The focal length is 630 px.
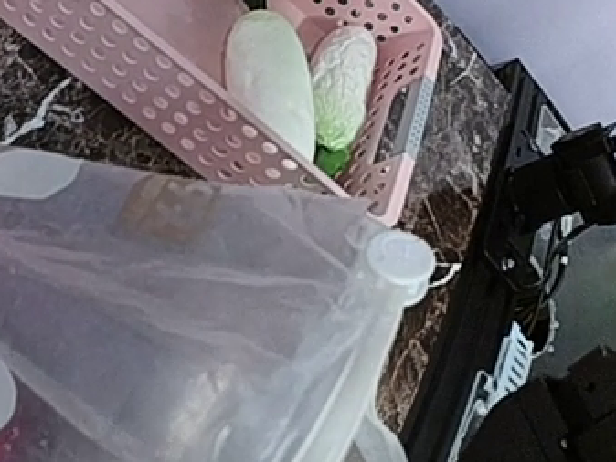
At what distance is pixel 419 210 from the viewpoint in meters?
0.525

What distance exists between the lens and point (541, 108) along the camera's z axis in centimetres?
74.7

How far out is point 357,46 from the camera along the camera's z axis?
1.493 ft

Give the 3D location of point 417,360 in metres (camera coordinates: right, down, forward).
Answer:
(0.086, 0.100, 0.476)

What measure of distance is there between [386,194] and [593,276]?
454 millimetres

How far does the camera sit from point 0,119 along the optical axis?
31.3 centimetres

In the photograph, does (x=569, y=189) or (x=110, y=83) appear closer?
(x=110, y=83)

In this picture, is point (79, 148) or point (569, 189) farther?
point (569, 189)

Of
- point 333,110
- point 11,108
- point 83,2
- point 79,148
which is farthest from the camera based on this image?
point 333,110

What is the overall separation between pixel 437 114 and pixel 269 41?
0.247 m

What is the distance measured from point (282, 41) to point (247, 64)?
3.3cm

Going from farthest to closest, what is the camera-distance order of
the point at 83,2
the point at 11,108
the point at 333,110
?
1. the point at 333,110
2. the point at 11,108
3. the point at 83,2

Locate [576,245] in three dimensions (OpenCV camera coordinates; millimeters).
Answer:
(318, 21, 697)

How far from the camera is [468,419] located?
49.1 centimetres

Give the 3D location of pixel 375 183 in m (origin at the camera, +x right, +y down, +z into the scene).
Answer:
(0.043, -0.030, 0.397)

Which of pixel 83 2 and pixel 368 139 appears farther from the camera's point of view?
pixel 368 139

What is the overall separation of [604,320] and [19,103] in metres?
0.672

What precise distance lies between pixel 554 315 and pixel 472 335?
15.3cm

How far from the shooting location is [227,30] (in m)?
0.437

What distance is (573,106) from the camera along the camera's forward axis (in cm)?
78.1

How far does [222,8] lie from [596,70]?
0.521m

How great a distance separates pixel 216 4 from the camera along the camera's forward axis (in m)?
0.438

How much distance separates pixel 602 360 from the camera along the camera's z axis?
165 mm
